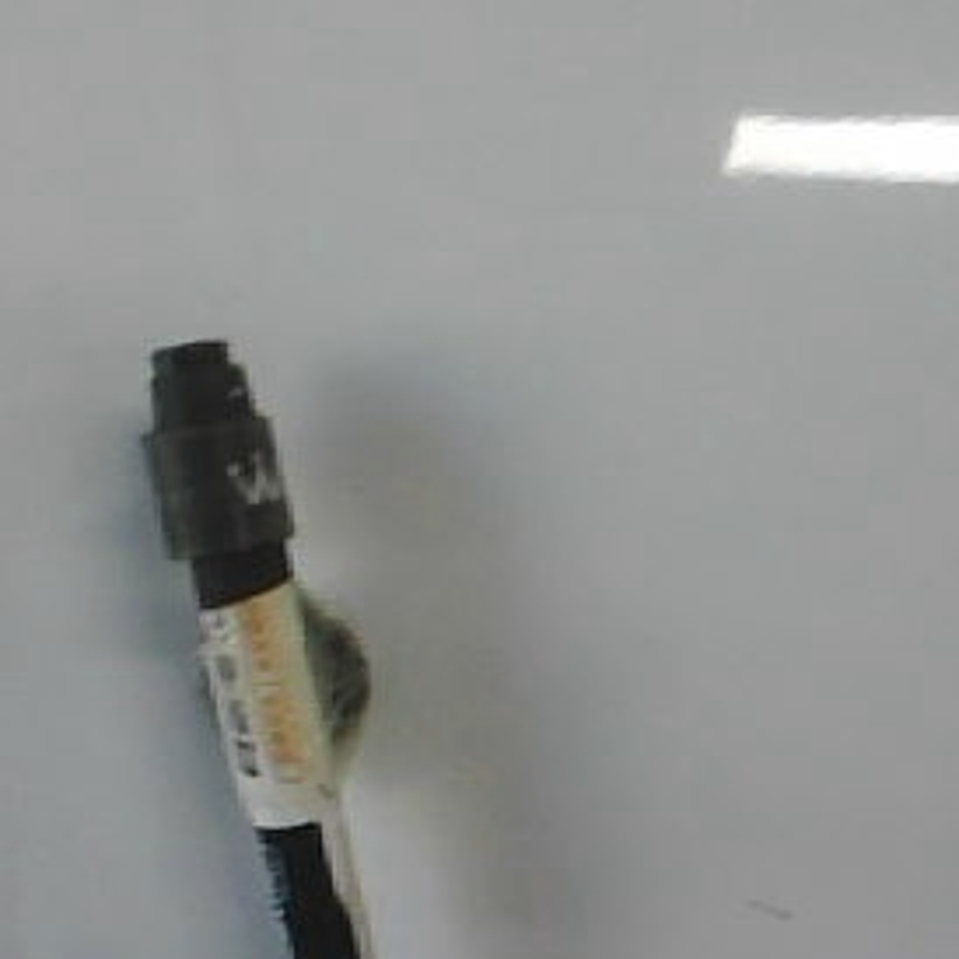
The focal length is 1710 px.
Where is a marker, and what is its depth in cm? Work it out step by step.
Location: (215, 474)
Opposite edges: (226, 751), (328, 726)
Apparent size = sqrt((328 - 226)^2 + (751 - 726)^2) = 105 px
Actual size ≈ 1.7 cm
Distance = focal length * actual size / apparent size = 1710 * 1.7 / 105 = 27.7 cm
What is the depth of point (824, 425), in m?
0.292
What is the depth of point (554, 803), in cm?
30.9
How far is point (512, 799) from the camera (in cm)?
30.9
